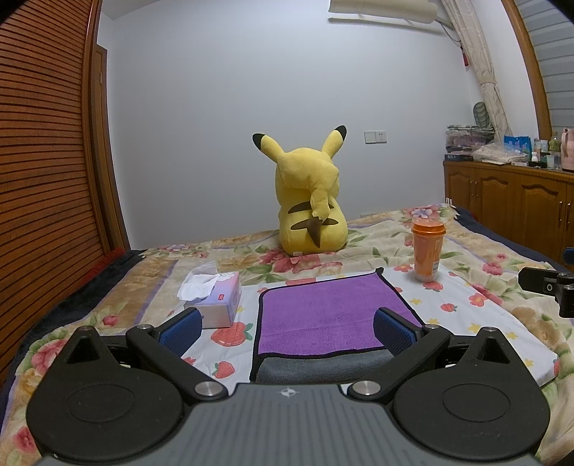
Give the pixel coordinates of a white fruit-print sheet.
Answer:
[463, 312]

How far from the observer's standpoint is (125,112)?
1548 millimetres

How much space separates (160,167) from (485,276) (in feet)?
6.457

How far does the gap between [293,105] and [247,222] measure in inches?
35.22

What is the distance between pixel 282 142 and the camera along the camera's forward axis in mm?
1732

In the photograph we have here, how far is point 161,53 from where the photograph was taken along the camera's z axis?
1.429 m

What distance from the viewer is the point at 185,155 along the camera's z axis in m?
1.704

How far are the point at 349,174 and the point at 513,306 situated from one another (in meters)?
1.570

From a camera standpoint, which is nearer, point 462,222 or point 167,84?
point 462,222

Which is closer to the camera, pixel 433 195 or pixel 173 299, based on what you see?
pixel 173 299

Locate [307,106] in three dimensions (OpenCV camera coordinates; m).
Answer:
(0.122, -0.984, 1.661)

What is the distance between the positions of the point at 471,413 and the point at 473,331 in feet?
1.418

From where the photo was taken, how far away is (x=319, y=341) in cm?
42.0

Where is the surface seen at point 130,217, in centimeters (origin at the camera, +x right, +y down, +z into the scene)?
(-125.0, -24.1, 180.3)

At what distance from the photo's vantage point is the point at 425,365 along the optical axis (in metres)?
0.072

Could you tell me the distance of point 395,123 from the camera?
1713 millimetres

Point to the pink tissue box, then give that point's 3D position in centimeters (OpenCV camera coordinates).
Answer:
(215, 301), at (-14.0, 10.0, 48.1)

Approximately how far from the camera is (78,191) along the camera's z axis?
69.6 cm

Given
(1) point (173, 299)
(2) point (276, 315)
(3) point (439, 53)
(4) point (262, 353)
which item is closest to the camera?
(4) point (262, 353)
